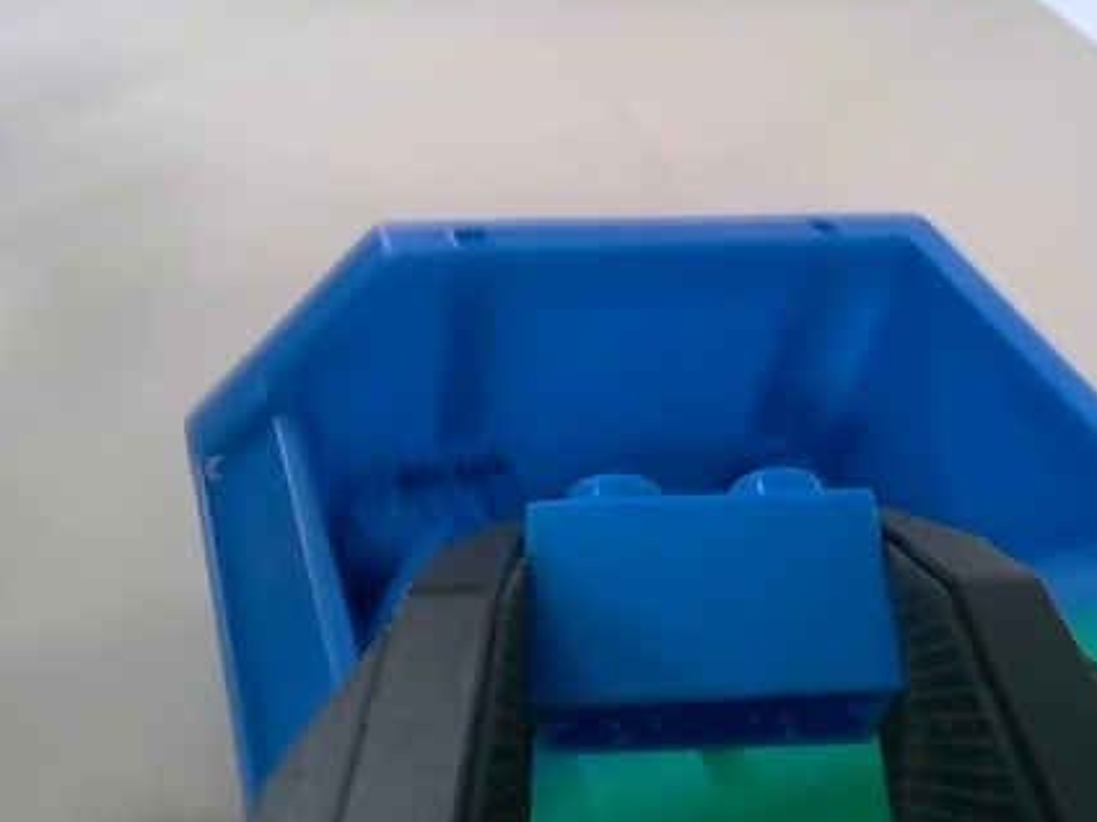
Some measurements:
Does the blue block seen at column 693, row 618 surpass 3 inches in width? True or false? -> False
